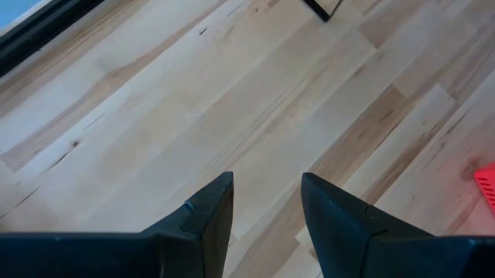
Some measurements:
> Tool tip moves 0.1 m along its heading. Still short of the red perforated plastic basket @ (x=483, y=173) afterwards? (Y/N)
Y
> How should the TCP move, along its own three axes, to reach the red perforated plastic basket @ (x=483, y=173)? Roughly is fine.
right: 0.28 m, down: 0.09 m, forward: 0.18 m
